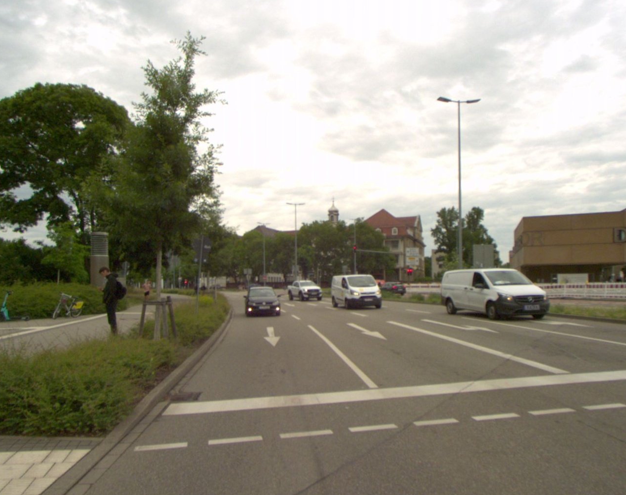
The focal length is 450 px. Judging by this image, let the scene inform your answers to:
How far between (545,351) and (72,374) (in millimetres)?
8963

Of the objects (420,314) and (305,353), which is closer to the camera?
(305,353)

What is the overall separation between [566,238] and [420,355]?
40798mm

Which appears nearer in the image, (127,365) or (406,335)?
(127,365)

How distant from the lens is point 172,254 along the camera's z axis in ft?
151

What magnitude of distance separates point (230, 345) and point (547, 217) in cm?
4106

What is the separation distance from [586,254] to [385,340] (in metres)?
39.1

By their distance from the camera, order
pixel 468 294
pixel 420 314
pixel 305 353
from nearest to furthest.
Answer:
1. pixel 305 353
2. pixel 468 294
3. pixel 420 314

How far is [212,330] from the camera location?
44.4 feet

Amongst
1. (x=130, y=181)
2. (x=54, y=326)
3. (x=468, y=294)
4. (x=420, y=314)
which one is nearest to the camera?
(x=130, y=181)

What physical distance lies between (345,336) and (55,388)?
911cm

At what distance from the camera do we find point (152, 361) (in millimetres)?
7255

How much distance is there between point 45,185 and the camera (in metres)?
40.2

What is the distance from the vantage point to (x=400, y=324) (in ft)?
51.8

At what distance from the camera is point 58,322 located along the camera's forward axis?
16995mm

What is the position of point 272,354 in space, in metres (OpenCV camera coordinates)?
(-0.95, 2.51, 10.17)

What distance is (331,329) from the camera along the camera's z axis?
48.6 ft

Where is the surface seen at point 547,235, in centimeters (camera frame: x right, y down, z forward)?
(2232, -97, 4438)

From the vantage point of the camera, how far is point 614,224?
140ft

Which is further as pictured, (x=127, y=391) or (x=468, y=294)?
(x=468, y=294)

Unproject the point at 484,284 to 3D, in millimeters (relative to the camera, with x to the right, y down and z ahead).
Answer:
(6381, 1448, 17026)

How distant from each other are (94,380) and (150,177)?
5.40 m

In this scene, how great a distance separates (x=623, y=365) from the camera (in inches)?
308
